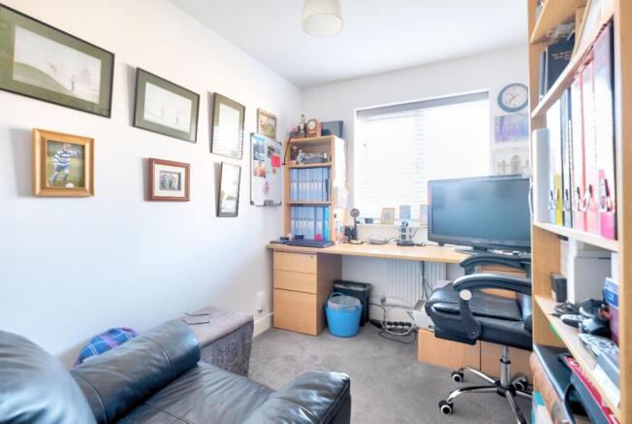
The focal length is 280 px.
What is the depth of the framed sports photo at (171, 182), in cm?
168.8
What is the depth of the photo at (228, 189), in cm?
209.9
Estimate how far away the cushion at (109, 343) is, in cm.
125.4
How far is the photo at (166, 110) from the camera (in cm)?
166.0
